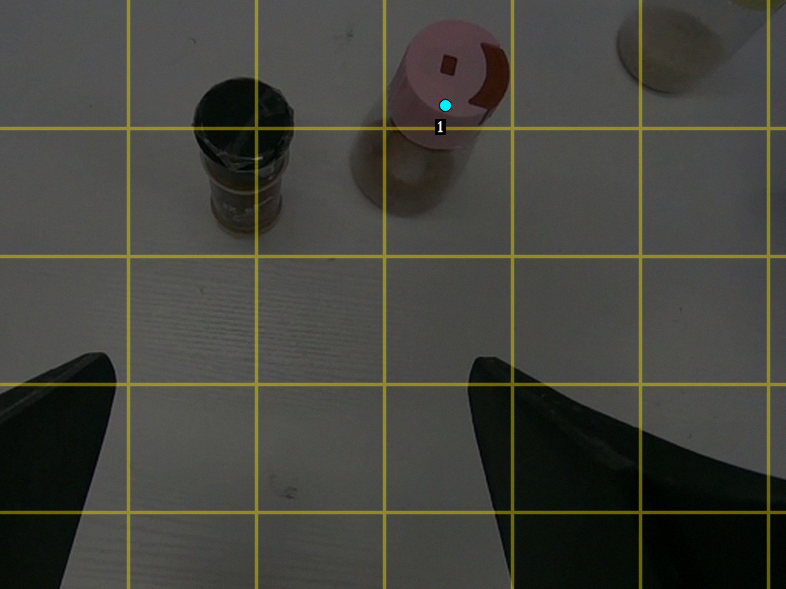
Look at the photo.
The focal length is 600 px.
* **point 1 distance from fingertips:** 15.2 centimeters
